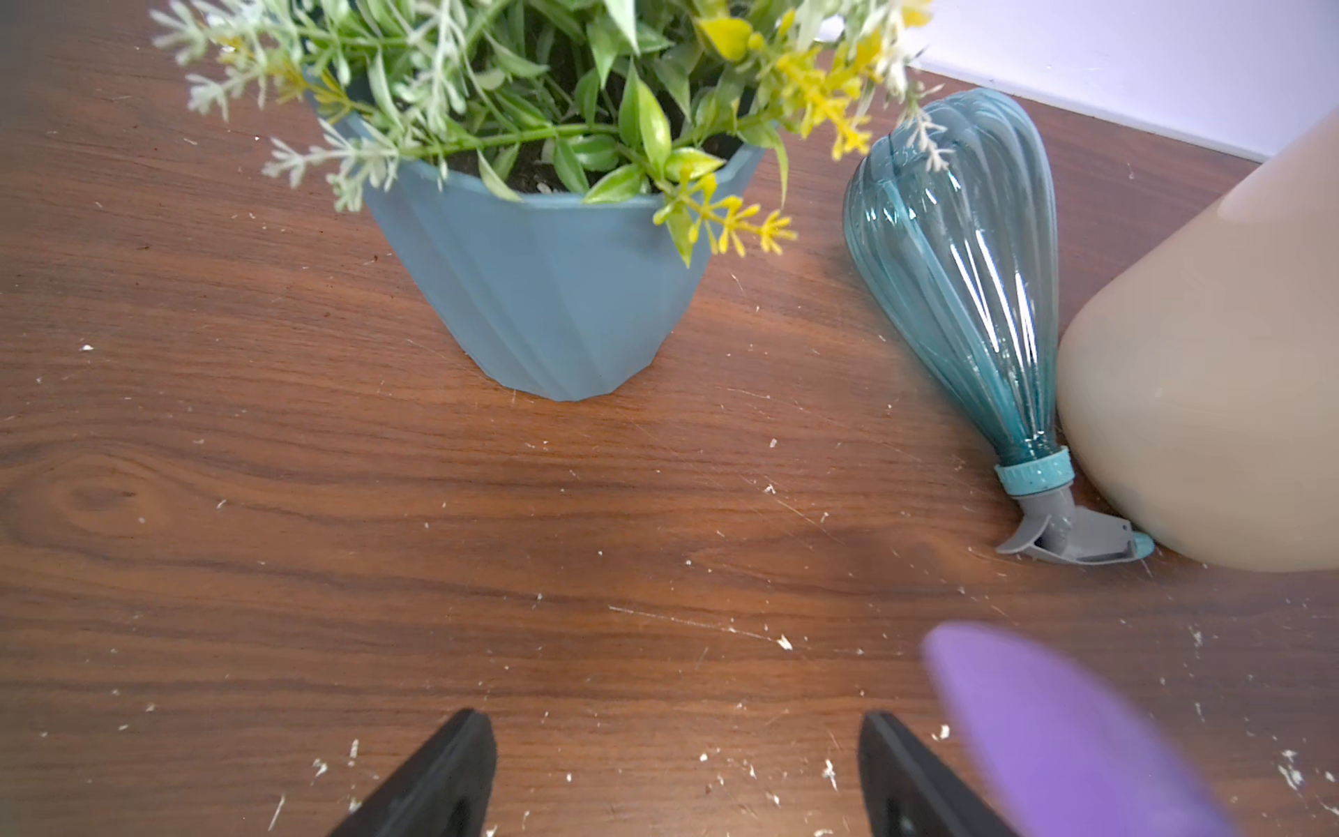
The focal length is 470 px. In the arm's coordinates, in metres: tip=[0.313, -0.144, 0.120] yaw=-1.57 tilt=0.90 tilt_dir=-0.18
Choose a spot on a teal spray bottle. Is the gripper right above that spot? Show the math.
Teal spray bottle: at (962, 275)
Spot straight below the gripper: (611, 693)
Error right in the image ≈ 0.154 m
Error up in the image ≈ 0.171 m
Image right, in the arm's axes = (cos(yaw), sin(yaw)) = (cos(-1.57), sin(-1.57)) = (0.001, -1.000)
Image up, in the arm's axes = (-sin(yaw), cos(yaw)) = (1.000, 0.001)
Move = error right · image right + error up · image up = 0.154 · (0.001, -1.000) + 0.171 · (1.000, 0.001) = (0.171, -0.154) m
Target = tip + move = (0.313, -0.144) + (0.171, -0.154) = (0.484, -0.298) m
Distance to move = √(0.171² + (-0.154)²) = 0.230 m
Lined up (within 0.02 m)? 0.230 ≥ 0.02, so no
